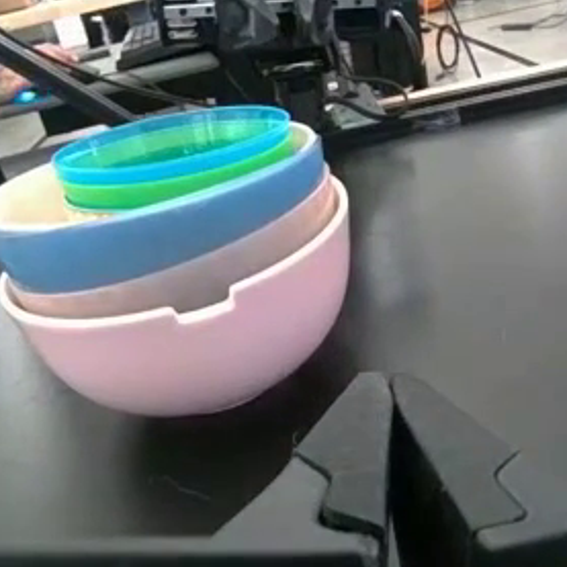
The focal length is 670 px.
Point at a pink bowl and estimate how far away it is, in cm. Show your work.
Location: (160, 365)
Opposite edges: (46, 363), (346, 274)
Size in the image = √((346 - 46)² + (363 - 274)²) = 313 px
Real size ≈ 15.2 cm
Depth = focal length × real size / size in the image = 670 × 15.2 / 313 = 32.5 cm
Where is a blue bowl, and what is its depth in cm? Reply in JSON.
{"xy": [60, 256], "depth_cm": 27.1}
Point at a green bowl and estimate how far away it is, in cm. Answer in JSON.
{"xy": [142, 191], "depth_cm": 30.0}
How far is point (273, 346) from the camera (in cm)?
32.0
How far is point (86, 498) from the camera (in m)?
0.335
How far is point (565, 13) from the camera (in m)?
4.624
